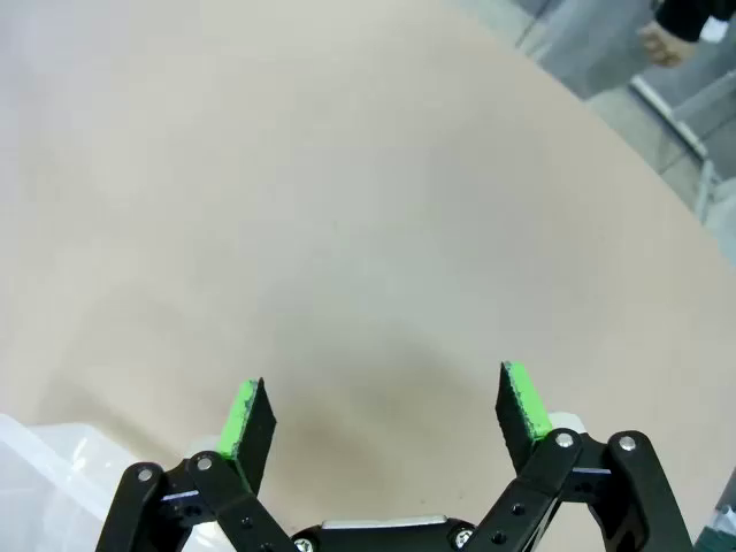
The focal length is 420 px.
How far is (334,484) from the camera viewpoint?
234 millimetres

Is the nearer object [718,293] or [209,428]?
[209,428]

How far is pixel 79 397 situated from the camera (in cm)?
21.8

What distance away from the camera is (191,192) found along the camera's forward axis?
0.786 feet

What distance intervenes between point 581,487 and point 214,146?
10.18 inches

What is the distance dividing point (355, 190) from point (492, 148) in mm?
100

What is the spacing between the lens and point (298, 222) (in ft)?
0.808

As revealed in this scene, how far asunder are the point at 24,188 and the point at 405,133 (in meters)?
0.277

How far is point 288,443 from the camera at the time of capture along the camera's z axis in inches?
9.18

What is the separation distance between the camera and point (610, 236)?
27.3 centimetres

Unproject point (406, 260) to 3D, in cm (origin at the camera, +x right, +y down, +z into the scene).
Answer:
(2.3, -1.5, 25.2)

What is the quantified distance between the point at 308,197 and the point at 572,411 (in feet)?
0.741

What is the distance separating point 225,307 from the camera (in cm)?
23.6

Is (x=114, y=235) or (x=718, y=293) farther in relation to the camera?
(x=718, y=293)

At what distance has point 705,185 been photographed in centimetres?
129.7

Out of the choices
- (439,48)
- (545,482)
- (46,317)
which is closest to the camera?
(545,482)

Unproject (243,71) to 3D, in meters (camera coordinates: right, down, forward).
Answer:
(-0.085, -0.145, 0.251)

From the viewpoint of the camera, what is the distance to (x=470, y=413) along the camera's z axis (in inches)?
9.77

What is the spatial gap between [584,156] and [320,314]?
0.741 feet

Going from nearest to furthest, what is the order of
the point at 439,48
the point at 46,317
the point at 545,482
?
the point at 545,482 < the point at 46,317 < the point at 439,48

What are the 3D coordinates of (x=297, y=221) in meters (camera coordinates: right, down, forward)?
(-0.042, -0.038, 0.246)

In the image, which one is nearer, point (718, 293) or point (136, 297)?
point (136, 297)

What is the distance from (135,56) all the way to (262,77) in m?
0.106
